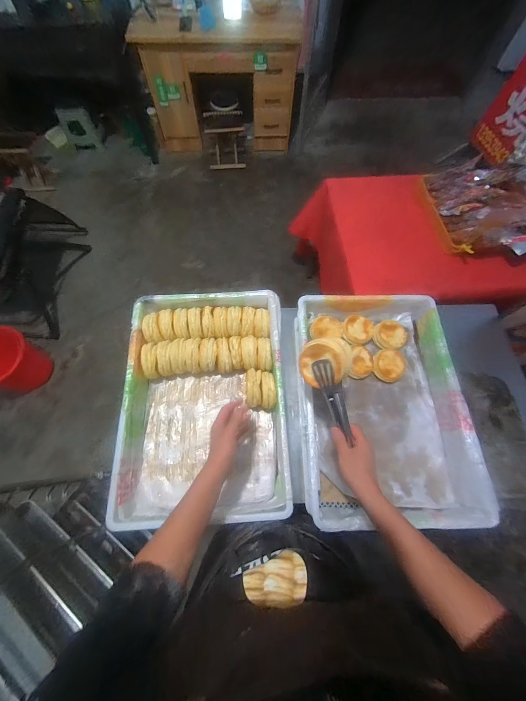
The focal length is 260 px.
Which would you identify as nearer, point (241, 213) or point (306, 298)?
point (306, 298)

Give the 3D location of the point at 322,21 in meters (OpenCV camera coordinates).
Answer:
(0.413, -2.284, 1.802)

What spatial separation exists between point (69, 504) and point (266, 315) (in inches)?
51.79

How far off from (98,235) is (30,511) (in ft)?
6.024

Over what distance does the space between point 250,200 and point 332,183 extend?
1099mm

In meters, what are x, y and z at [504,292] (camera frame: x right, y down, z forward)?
(1.059, -0.252, 1.138)

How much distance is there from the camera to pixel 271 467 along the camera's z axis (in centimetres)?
71.7

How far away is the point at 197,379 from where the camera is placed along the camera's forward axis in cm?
80.6

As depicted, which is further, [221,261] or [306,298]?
[221,261]

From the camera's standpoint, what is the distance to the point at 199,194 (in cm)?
212.3

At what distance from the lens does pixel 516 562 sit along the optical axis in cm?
144.9

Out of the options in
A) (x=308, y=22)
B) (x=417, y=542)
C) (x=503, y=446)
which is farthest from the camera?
(x=308, y=22)

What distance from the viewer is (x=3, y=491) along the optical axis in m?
0.957

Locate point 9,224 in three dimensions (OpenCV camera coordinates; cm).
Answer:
(-140.2, -69.8, 143.5)

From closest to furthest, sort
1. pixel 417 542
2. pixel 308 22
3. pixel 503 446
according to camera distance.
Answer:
pixel 417 542, pixel 503 446, pixel 308 22

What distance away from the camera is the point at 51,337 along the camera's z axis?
1.748m

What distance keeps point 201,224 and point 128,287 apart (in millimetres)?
779

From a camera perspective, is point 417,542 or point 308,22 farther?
point 308,22

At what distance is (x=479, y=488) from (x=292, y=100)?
9.358ft

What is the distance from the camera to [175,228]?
2121 mm

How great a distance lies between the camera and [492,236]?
40.04 inches

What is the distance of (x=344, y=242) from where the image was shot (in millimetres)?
1125

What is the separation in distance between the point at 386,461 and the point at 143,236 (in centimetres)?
224.6
